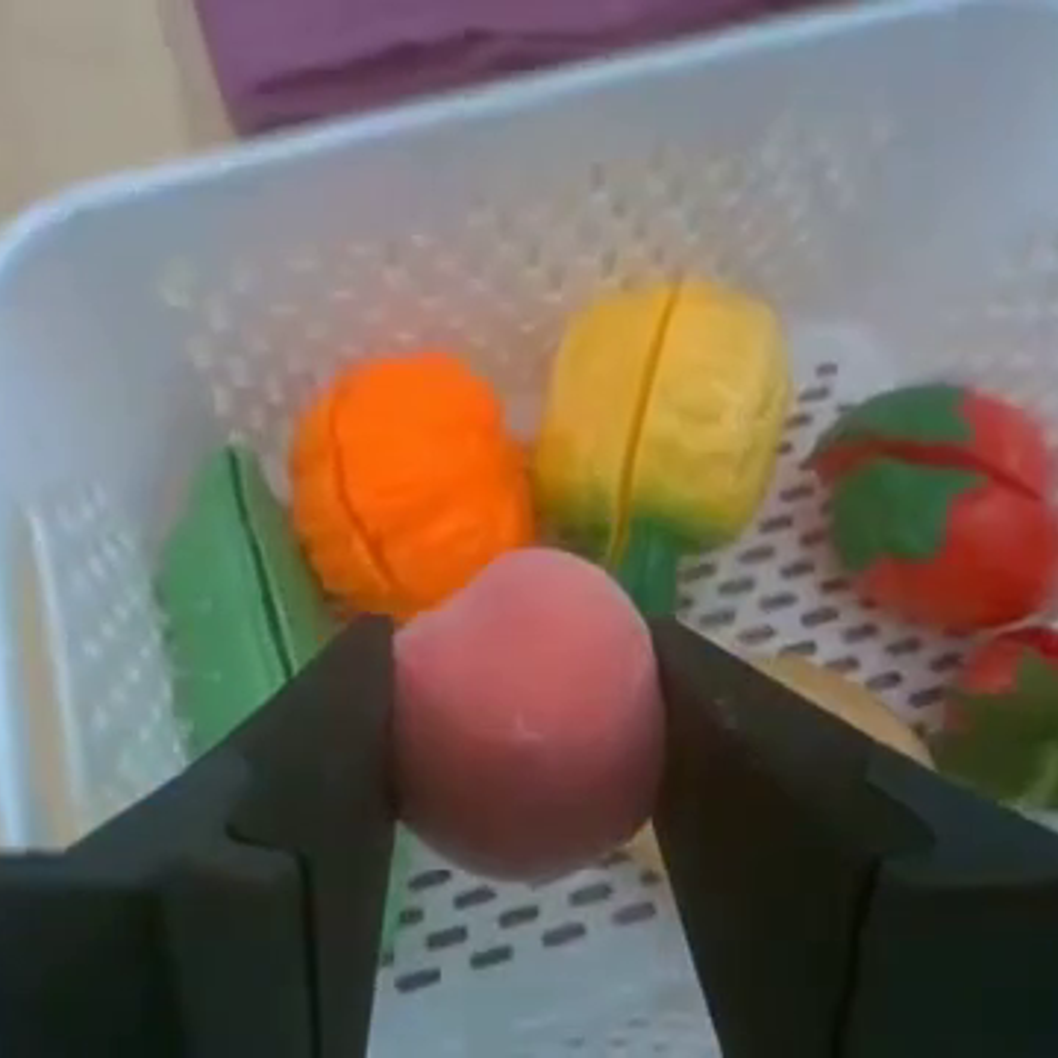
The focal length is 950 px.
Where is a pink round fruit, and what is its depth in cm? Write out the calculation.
Location: (527, 839)
Opposite edges: (529, 548), (529, 880)
Size in the image = 880 - 548 = 332 px
True size ≈ 3.6 cm
Depth = focal length * true size / size in the image = 950 * 3.6 / 332 = 10.3 cm
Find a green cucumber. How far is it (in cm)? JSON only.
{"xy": [227, 601], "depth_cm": 17.7}
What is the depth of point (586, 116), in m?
0.160
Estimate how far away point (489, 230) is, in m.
0.178
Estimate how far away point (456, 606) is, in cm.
10.6
